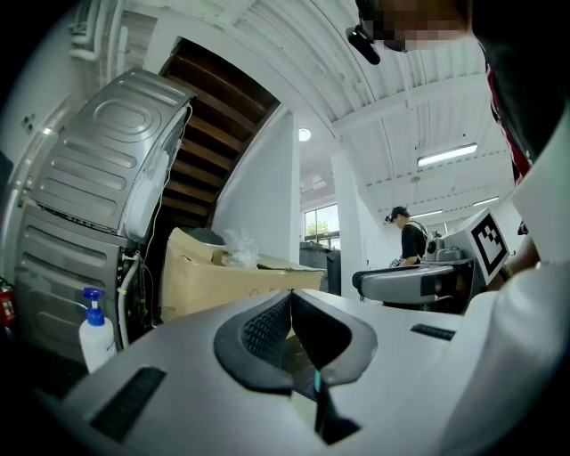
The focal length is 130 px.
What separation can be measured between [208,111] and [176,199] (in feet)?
4.023

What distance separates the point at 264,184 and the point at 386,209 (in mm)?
4178

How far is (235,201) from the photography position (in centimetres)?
159.6

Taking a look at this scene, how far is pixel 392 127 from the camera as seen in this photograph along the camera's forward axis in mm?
1336

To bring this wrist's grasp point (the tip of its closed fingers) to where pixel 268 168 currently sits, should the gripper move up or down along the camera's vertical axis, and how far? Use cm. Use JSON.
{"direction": "up", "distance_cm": 60.4}

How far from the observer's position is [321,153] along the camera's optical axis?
7.846 ft

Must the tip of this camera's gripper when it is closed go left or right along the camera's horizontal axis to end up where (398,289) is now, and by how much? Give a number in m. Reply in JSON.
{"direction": "right", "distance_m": 0.094}

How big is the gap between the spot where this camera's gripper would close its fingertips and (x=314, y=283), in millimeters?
468

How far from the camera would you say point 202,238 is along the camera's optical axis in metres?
1.039

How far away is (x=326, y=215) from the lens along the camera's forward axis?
4.153 metres

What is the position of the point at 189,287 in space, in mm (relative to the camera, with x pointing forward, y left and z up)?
(240, 210, -133)

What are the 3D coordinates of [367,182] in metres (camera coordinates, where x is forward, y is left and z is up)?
(2.616, -1.775, 0.963)

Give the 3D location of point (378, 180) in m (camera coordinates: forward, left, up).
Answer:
(2.490, -1.997, 0.986)

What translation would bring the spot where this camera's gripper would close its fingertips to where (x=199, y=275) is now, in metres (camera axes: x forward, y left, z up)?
(0.147, 0.200, -0.056)

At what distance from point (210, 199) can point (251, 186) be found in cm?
79.5

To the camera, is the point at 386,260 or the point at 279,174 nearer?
the point at 279,174

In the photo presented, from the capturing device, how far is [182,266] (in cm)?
25.3

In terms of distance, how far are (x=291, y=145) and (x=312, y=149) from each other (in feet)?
4.955

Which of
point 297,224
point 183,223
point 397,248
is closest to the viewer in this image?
point 297,224

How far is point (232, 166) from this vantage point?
1566mm

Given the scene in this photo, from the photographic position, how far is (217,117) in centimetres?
111.1

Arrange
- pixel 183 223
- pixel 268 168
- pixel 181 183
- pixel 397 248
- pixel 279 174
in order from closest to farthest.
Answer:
pixel 279 174 < pixel 268 168 < pixel 181 183 < pixel 183 223 < pixel 397 248

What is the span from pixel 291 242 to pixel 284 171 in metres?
0.586

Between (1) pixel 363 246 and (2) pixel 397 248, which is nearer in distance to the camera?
(1) pixel 363 246

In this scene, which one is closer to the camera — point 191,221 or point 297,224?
point 297,224

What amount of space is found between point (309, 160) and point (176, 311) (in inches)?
115.48

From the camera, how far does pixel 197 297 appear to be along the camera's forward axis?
0.247m
